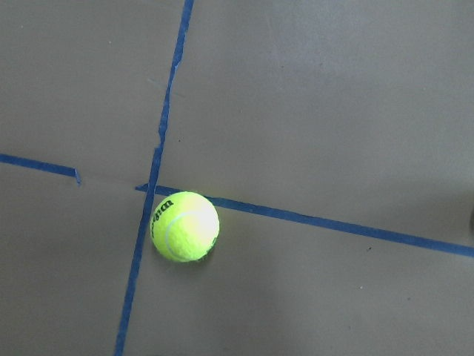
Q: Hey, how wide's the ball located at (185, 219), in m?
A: It measures about 0.065 meters.
